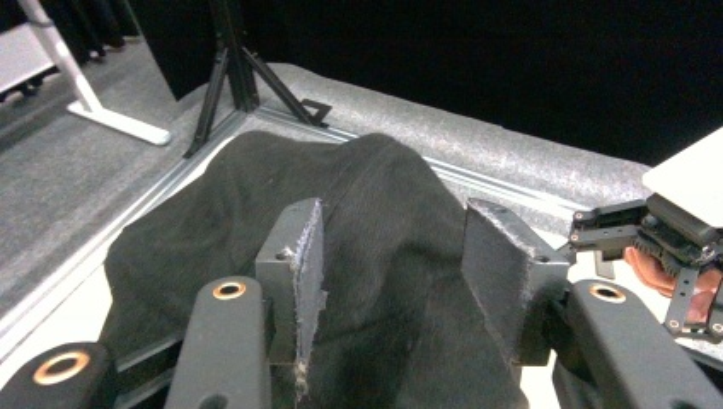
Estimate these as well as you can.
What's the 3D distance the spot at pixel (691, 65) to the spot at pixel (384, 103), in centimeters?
It's about 91.2 centimeters.
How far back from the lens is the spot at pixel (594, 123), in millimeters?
About 1184 millimeters from the camera.
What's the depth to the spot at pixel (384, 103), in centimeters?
144.4 centimeters from the camera.
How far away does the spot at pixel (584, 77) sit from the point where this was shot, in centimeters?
109.7 centimeters.
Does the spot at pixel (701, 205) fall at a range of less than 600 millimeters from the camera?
Yes
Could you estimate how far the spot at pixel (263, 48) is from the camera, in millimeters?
Looks like 1557 millimeters.
